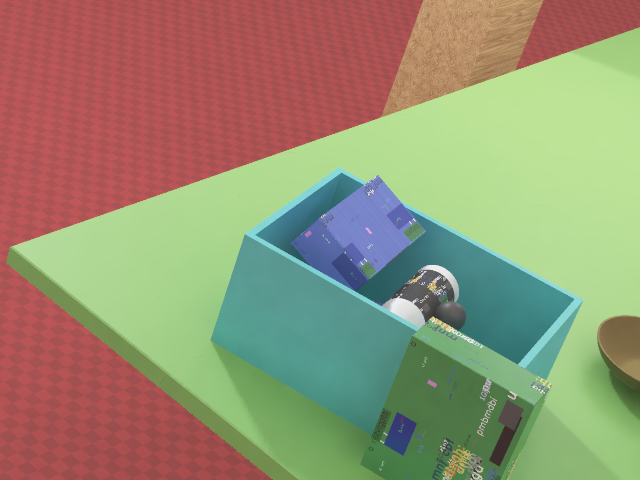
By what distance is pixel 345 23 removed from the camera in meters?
5.088

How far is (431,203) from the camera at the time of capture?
2.626m

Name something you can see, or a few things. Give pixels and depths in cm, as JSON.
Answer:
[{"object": "ball", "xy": [451, 314], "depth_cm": 210.1}]

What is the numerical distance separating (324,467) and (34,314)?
155.0cm

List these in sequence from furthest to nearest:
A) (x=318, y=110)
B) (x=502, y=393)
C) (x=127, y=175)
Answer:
(x=318, y=110)
(x=127, y=175)
(x=502, y=393)

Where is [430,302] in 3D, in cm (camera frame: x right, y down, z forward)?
(14.1, 8.0, 212.2)

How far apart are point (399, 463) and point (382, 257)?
0.898 ft

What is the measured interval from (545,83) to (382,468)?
4.284ft

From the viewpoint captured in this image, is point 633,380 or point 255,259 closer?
point 255,259

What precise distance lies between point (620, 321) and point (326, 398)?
1.783 feet

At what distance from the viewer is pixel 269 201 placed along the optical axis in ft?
8.158

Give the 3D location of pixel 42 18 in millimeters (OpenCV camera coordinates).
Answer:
(-757, -604, 4532)

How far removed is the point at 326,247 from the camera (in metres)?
2.089

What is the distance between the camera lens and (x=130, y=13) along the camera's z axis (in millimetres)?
4714

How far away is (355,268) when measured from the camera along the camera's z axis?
6.825 feet

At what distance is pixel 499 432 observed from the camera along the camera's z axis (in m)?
1.919

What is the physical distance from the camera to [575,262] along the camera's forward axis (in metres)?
2.605

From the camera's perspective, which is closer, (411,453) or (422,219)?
(411,453)
